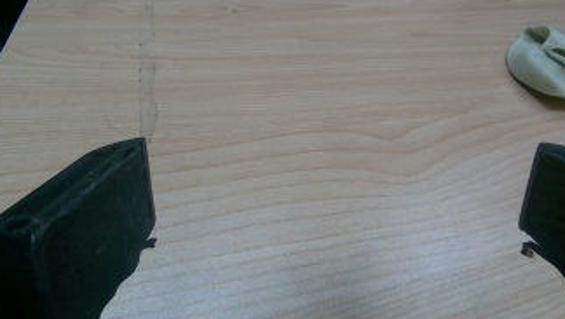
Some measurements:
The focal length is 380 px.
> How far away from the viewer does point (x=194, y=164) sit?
About 17.1 centimetres.
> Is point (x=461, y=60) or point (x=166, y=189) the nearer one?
Should be point (x=166, y=189).
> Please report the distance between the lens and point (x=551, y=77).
About 22.4 centimetres.
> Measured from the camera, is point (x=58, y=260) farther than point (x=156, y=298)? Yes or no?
no
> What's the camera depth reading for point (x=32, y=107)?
19.2 centimetres, roughly.
